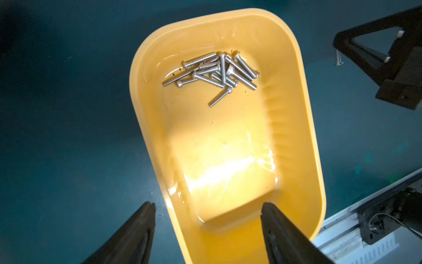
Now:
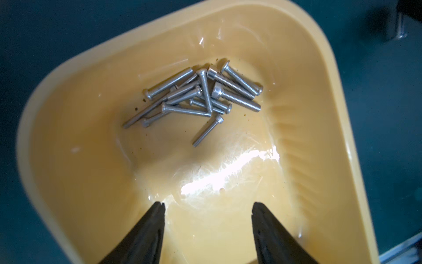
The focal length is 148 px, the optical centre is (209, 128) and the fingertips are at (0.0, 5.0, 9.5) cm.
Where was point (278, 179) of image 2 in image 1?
[265, 141]
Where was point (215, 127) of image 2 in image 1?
[226, 95]
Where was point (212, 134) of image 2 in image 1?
[223, 100]
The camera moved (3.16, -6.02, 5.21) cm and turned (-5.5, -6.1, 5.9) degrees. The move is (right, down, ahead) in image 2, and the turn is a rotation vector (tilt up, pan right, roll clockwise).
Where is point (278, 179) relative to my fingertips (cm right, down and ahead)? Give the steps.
In image 1: (265, 141)
Lens distortion: small
With the camera's turn undone = (265, 141) rotated by (5.5, 6.1, -5.9) degrees = (284, 120)
Disparity in y = 120 - 179 = -59 px
Pixels from centre = 120 - 128 = -8 px
Depth = (focal length · move down - pixels from centre · move ahead) / disparity = (148 · (-6.02) - (-8) · 5.21) / (-59) = (-890.96 - (-41.68)) / (-59) = -849.28 / (-59) = 14.4 cm
Right of the camera ≈ 6.8 cm
Down from the camera ≈ 4.7 cm
From the fingertips = (right, down, depth) - fingertips = (6.8, 4.7, 14.4) - (0.0, 5.0, 9.5) = (6.8, -0.3, 4.9) cm
Is that point where the fingertips would close? no
